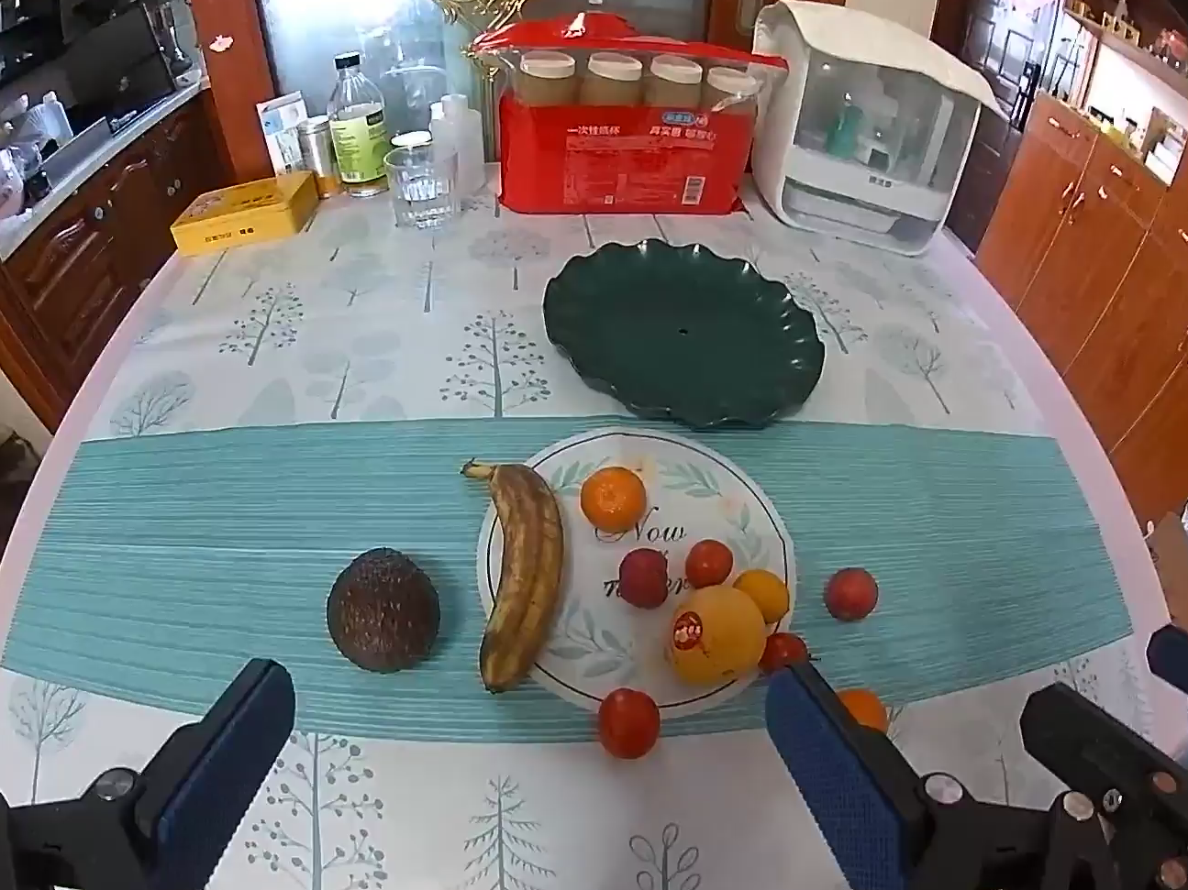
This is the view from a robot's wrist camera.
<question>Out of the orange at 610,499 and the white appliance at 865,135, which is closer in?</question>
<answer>orange</answer>
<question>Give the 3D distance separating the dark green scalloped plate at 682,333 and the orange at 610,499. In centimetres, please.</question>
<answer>20.8</answer>
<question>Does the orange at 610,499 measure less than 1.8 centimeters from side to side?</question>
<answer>No</answer>
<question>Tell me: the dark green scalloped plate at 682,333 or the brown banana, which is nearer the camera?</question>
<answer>brown banana</answer>
